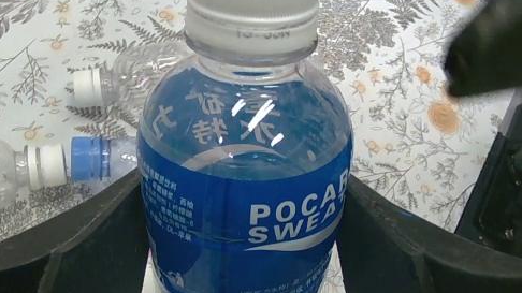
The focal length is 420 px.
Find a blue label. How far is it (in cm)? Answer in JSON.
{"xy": [245, 188], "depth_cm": 9.5}
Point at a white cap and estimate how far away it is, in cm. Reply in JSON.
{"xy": [46, 163], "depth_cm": 28.7}
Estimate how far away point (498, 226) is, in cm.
42.2
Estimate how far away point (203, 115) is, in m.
0.099
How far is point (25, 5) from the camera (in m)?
0.382
